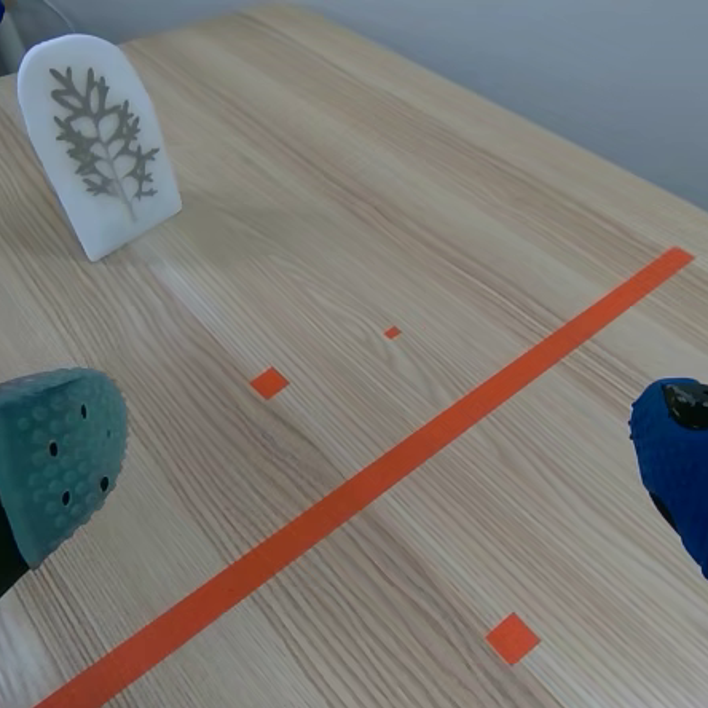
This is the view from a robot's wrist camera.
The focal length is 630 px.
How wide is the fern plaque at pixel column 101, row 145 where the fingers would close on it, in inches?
Around 3.5 in across.

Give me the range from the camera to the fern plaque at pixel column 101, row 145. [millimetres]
The fern plaque at pixel column 101, row 145 sits about 441 mm away.

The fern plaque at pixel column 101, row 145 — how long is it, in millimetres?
Approximately 143 mm.

